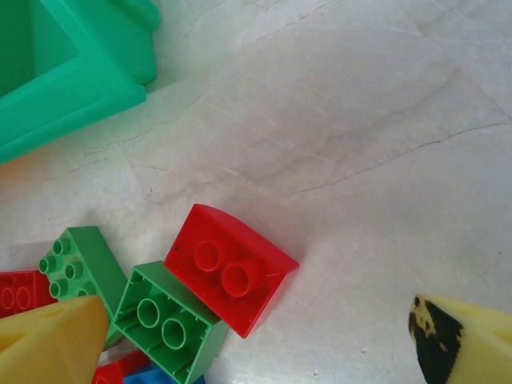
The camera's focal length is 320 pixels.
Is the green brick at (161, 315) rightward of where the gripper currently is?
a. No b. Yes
a
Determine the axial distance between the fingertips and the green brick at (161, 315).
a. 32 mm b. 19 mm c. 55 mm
a
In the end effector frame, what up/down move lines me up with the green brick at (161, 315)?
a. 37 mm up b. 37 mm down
b
